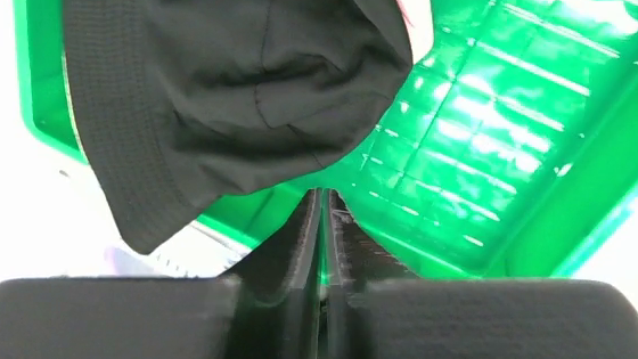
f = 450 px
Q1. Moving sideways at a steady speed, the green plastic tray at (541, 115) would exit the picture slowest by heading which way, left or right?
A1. Left

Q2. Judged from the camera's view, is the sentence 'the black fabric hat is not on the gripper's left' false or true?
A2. False

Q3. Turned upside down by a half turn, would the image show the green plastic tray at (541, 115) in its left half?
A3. Yes

